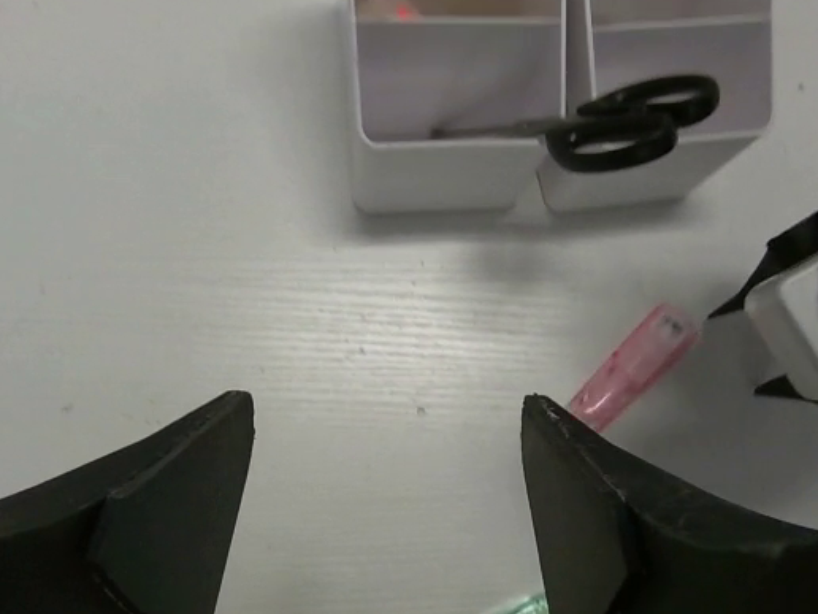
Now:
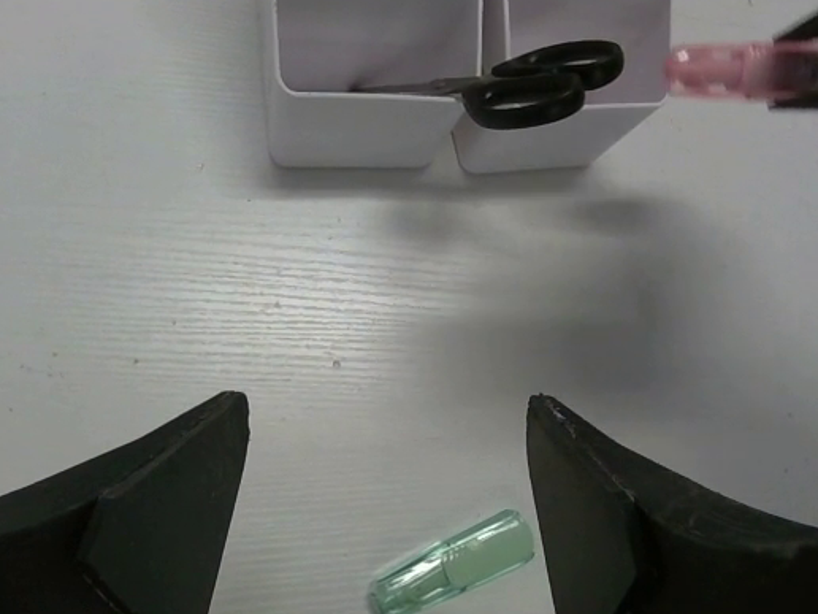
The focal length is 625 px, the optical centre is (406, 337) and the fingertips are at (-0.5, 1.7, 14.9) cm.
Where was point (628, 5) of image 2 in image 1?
[723, 30]
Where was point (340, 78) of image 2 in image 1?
[422, 124]
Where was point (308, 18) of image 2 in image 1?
[390, 69]
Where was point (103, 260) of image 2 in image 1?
[196, 311]
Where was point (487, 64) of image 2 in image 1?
[571, 102]
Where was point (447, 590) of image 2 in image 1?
out of view
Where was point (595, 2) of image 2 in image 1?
[687, 31]
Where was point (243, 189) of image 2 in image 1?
[329, 237]
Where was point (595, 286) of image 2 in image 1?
[693, 324]
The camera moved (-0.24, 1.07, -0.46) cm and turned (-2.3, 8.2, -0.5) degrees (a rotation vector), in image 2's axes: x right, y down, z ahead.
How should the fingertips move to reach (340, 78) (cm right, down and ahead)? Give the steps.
Same point in image 1: (422, 124)
Lens distortion: small, but there's too little parallax to triangulate reliably
Depth by eye ≈ 33.8 cm
Right of the camera = (x − centre x) × depth / focal length = (340 − 406) × 33.8 / 625 = -3.6 cm
Down from the camera = (y − centre y) × depth / focal length = (78 − 337) × 33.8 / 625 = -14.0 cm
From the fingertips = (right, down, depth) − fingertips = (-3.6, -14.0, 33.8) − (-0.5, 1.7, 14.9) = (-3.1, -15.7, 18.9) cm
Would the fingertips close on that exact spot? no
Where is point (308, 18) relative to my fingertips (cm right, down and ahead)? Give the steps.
Same point in image 1: (390, 69)
Lens distortion: small, but there's too little parallax to triangulate reliably
Depth by eye ≈ 28.6 cm
Right of the camera ≈ -4.5 cm
Down from the camera ≈ -14.8 cm
From the fingertips = (right, down, depth) − fingertips = (-4.5, -14.8, 28.6) − (-0.5, 1.7, 14.9) = (-4.0, -16.5, 13.7) cm
Would the fingertips close on that exact spot? no
